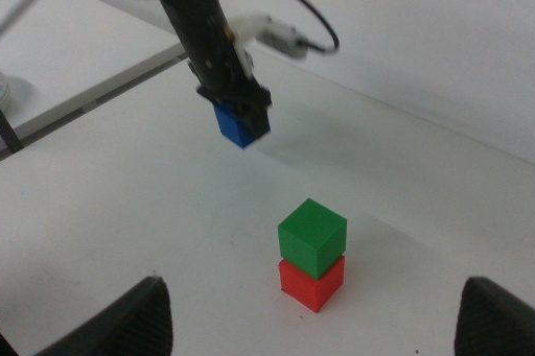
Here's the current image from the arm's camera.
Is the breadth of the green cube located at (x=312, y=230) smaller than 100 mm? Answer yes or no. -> Yes
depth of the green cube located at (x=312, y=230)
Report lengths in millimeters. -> 454
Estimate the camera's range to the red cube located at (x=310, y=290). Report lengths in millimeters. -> 488
